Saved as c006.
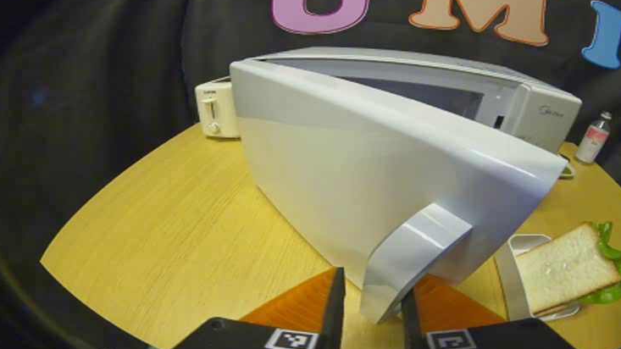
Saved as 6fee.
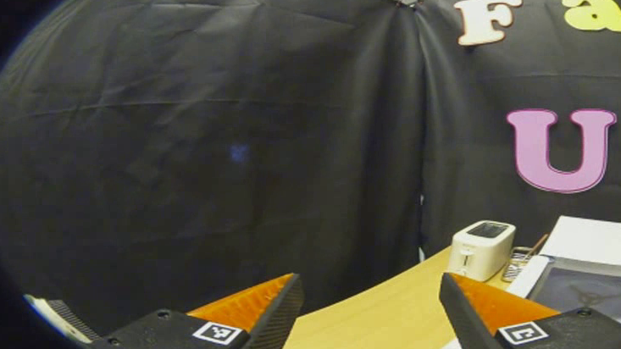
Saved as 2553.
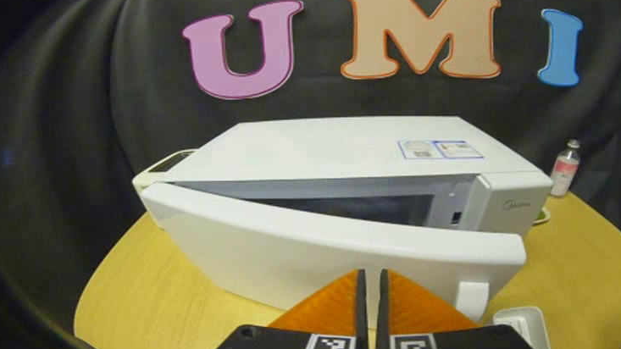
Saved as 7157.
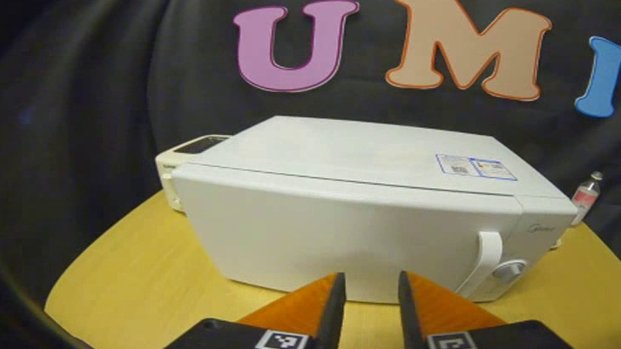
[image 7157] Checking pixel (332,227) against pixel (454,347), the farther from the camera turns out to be pixel (332,227).
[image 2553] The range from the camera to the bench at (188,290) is 40.4 centimetres.
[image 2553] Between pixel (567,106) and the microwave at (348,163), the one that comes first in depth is the microwave at (348,163).
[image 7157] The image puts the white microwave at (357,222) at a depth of 23.2 centimetres.
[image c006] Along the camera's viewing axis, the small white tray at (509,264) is 21.4 centimetres out.
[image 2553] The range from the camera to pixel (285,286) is 25.2 centimetres.
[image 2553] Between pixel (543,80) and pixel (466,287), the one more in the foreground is pixel (466,287).
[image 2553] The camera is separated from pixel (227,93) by 62.1 centimetres.
